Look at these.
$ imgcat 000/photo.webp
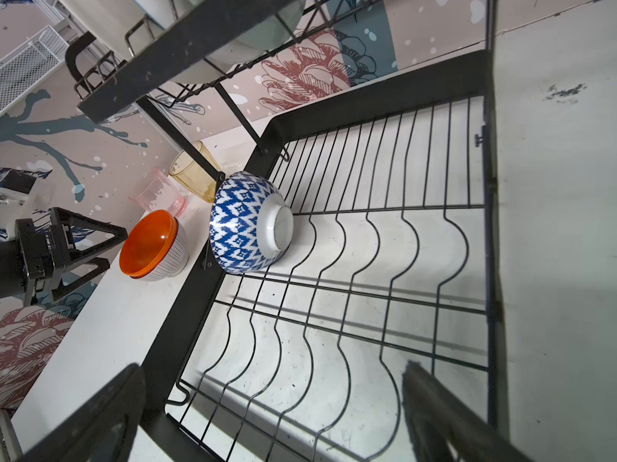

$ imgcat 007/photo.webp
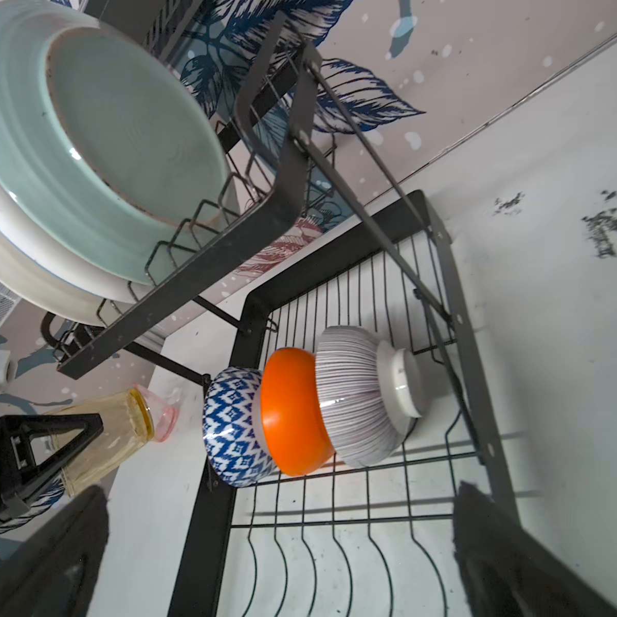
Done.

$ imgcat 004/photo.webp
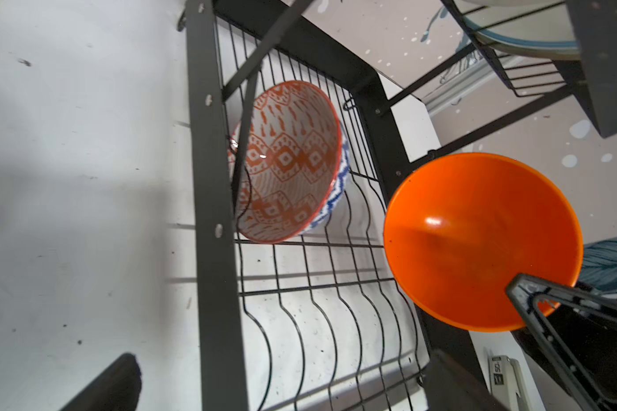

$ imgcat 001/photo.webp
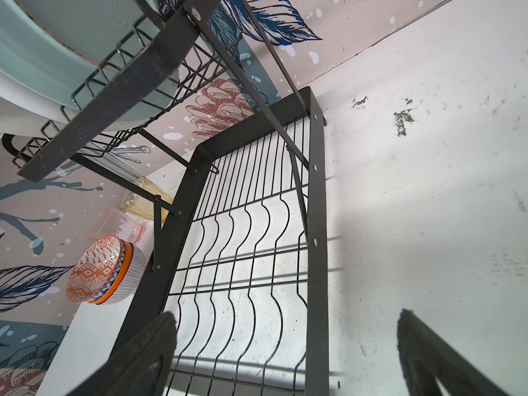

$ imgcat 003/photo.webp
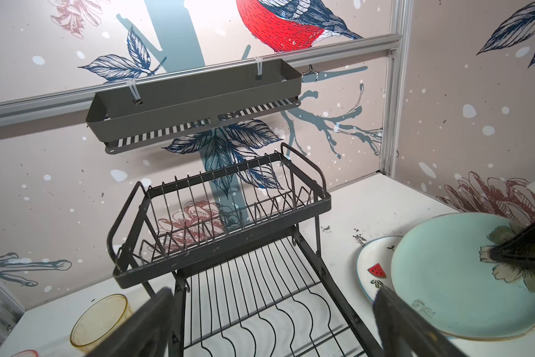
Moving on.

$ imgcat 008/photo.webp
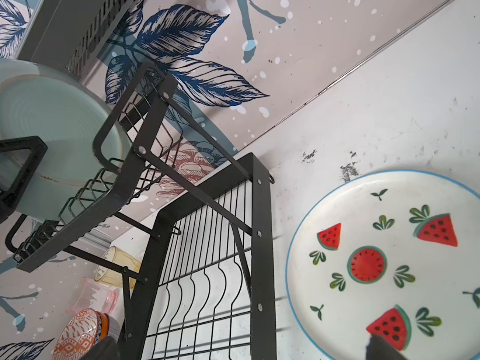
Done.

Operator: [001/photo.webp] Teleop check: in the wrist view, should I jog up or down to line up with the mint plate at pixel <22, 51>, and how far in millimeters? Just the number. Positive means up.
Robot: +101
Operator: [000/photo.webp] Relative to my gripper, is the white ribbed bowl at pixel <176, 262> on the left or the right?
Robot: left
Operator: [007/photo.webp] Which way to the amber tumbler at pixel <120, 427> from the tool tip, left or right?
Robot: left
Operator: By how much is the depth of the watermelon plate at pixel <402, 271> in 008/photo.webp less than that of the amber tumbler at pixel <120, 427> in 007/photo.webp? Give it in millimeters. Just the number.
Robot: 117
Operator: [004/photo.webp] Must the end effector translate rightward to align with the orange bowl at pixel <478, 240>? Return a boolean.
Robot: true
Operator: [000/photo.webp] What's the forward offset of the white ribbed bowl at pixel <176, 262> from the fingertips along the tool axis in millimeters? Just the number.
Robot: 288
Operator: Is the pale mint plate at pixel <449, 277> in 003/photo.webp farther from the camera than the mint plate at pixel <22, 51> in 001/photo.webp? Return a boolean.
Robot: true
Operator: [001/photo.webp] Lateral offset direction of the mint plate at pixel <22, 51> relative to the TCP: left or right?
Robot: left
